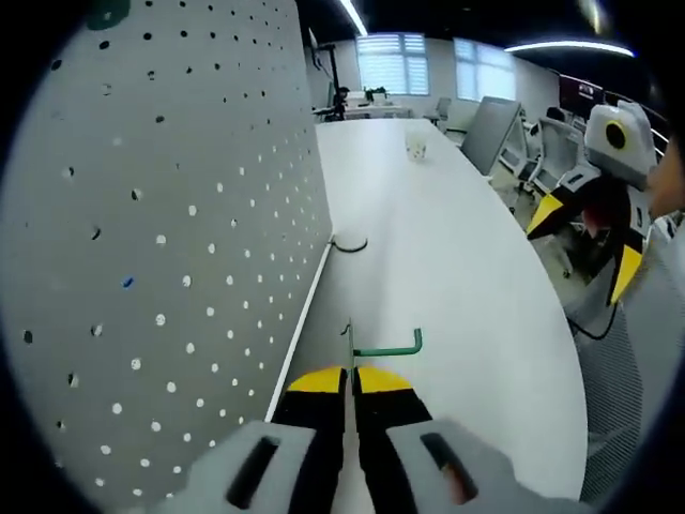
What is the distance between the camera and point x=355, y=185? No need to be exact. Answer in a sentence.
Seen from the camera, point x=355, y=185 lies at a depth of 0.51 metres.
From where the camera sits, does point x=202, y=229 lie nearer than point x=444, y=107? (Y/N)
Y
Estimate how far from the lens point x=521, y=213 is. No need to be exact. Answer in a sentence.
The camera depth at point x=521, y=213 is 1.55 metres.
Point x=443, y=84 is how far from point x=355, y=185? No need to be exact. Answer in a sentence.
distance from point x=355, y=185 to point x=443, y=84 is roughly 5.84 metres
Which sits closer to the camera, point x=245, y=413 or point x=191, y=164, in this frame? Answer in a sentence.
Of point x=245, y=413 and point x=191, y=164, the shallower in depth is point x=191, y=164.
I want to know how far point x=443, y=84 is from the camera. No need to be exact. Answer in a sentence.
From where the picture was taken, point x=443, y=84 is about 3.86 metres away.
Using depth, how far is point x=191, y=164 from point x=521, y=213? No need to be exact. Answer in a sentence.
Measured in 3D, the distance from point x=191, y=164 to point x=521, y=213 is 2.25 metres.
